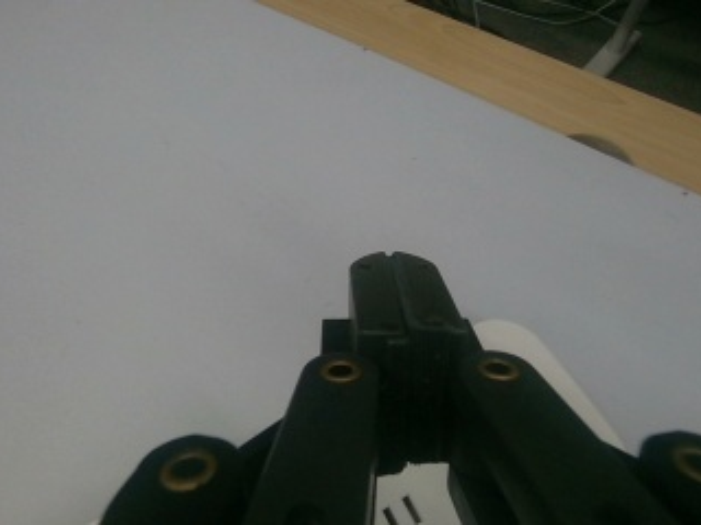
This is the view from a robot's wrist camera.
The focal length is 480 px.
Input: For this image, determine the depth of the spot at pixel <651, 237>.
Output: around 226 mm
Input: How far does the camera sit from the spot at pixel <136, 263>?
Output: around 208 mm
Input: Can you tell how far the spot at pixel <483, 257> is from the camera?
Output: around 216 mm
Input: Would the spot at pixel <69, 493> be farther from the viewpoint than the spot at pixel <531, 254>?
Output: no
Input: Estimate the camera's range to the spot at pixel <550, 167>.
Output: around 248 mm
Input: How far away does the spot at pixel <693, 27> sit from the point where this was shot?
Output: around 1358 mm
